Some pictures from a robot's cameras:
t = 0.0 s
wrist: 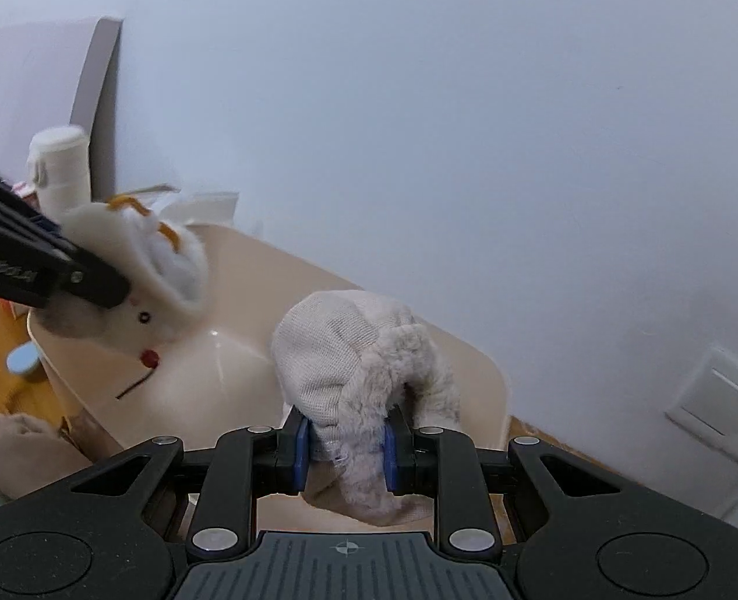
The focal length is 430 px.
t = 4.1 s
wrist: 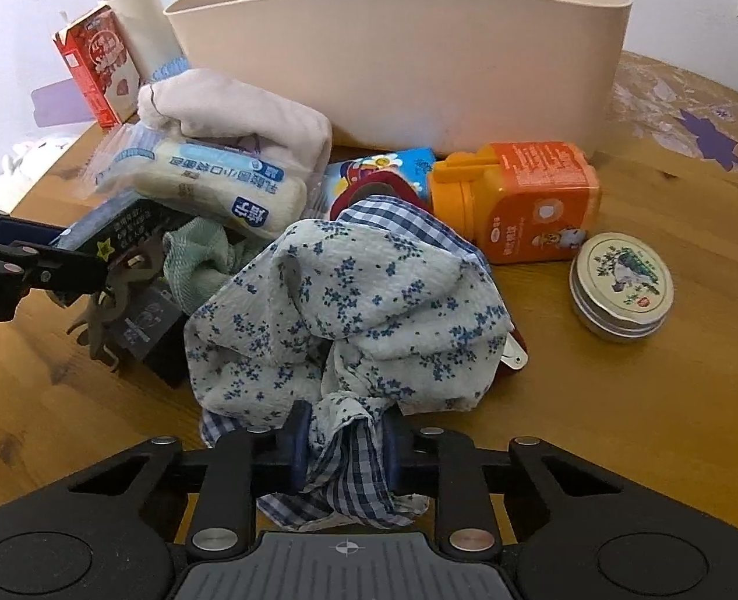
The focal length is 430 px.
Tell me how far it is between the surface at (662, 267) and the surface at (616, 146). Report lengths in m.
0.131 m
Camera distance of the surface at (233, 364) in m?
0.140 m
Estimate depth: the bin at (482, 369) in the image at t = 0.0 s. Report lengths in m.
0.302 m
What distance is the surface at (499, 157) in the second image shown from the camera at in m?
0.185 m
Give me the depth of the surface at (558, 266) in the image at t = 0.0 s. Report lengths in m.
0.352 m
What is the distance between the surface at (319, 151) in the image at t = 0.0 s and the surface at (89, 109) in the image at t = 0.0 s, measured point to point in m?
0.374 m
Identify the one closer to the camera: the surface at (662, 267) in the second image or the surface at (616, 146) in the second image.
the surface at (662, 267) in the second image
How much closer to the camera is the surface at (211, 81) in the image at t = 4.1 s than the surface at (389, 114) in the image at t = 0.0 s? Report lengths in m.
0.161 m
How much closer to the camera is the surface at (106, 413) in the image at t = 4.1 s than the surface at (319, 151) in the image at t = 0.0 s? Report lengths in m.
0.218 m
